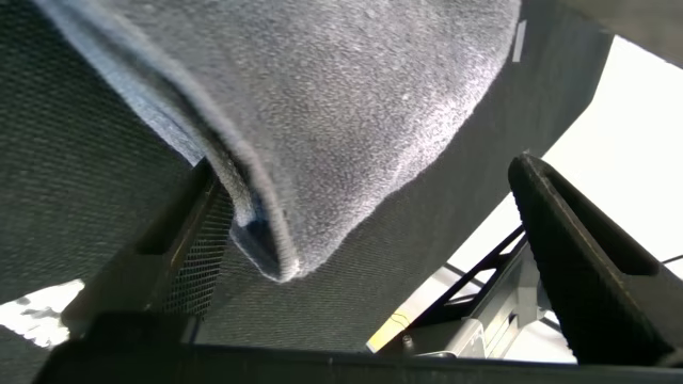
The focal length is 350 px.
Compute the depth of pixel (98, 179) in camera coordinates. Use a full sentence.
From where the picture was taken, pixel (98, 179) is about 9.7 centimetres away.

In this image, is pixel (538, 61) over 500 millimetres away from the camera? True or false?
false

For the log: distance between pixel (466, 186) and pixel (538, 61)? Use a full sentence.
As the crow flies, pixel (466, 186) to pixel (538, 61) is 12.1 centimetres.

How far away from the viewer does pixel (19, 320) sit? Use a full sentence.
In this image, the depth of pixel (19, 320) is roughly 9.7 centimetres.

